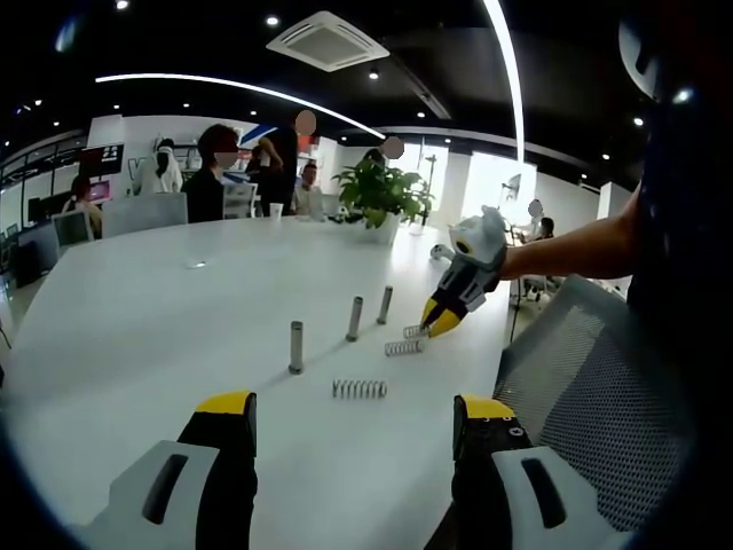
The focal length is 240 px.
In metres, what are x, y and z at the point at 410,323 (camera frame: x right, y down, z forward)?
(0.077, 0.063, 0.381)

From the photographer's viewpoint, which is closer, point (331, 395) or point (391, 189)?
point (331, 395)

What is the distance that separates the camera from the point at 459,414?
8.8cm

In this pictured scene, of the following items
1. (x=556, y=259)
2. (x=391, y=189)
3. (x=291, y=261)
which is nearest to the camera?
(x=556, y=259)

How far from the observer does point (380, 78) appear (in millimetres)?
2849

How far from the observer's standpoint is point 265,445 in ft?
0.491

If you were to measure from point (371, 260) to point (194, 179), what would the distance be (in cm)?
116.8

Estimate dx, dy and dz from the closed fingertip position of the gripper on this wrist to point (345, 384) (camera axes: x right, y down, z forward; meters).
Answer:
(-0.021, 0.045, 0.120)

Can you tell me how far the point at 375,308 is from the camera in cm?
41.1

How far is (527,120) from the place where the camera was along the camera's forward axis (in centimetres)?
270.5

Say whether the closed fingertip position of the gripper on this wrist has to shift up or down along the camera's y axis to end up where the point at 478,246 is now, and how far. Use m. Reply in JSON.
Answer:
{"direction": "up", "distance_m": 0.109}

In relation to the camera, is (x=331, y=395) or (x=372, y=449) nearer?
(x=372, y=449)

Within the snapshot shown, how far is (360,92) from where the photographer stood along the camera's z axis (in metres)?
3.399

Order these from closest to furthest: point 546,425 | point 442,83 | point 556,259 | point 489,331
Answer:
point 546,425
point 556,259
point 489,331
point 442,83

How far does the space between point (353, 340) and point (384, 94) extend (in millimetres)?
4701

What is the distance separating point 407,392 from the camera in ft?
0.773

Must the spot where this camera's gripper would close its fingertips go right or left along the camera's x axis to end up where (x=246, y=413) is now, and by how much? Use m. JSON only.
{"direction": "left", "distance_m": 0.053}

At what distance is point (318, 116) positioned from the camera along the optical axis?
14.999ft

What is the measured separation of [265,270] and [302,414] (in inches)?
14.65

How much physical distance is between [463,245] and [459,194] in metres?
4.963

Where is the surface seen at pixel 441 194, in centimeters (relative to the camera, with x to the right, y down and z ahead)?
(170.3, -195.0, 478.6)

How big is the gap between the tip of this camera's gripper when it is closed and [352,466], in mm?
88

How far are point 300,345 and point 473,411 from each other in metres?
0.180

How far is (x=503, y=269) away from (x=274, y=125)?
18.138ft

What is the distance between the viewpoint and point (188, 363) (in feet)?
0.672

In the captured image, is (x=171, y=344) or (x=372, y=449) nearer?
(x=372, y=449)

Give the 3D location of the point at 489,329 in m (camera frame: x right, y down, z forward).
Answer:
(0.233, 0.082, 0.397)
